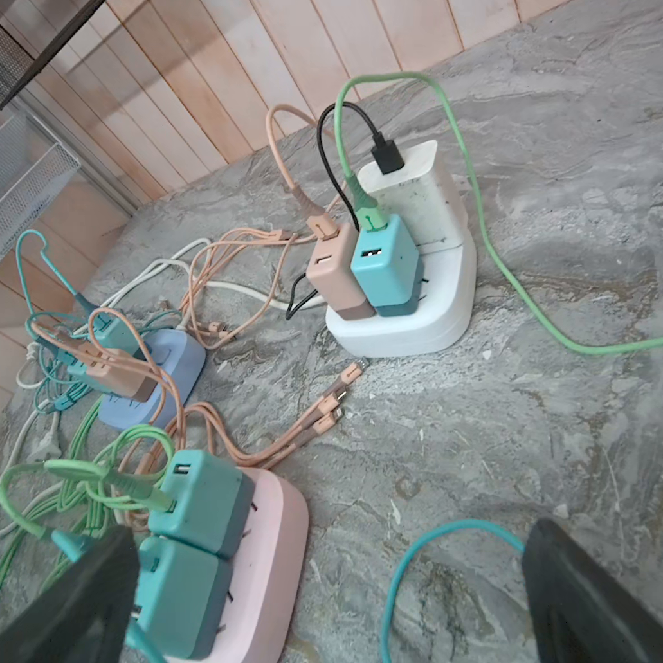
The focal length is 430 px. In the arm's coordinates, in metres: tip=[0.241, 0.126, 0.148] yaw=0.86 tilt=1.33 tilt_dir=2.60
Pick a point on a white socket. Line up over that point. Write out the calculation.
White socket: pixel (408, 330)
Where the gripper would land: (506, 651)
Error right in the picture ~ -0.005 m
Error up in the picture ~ 0.144 m
Picture right, in the arm's axes = (cos(yaw), sin(yaw)) = (cos(0.86), sin(0.86)) = (0.652, 0.758)
Picture up, in the arm's axes = (-sin(yaw), cos(yaw)) = (-0.758, 0.652)
Move = error right * picture right + error up * picture up = -0.005 * (0.652, 0.758) + 0.144 * (-0.758, 0.652) = (-0.112, 0.090) m
New position = tip + move = (0.241, 0.126) + (-0.112, 0.090) = (0.129, 0.216) m
Length of the move = sqrt((-0.112)**2 + 0.090**2) = 0.144 m
Already lined up (within 0.02 m)? 0.144 >= 0.02, so no
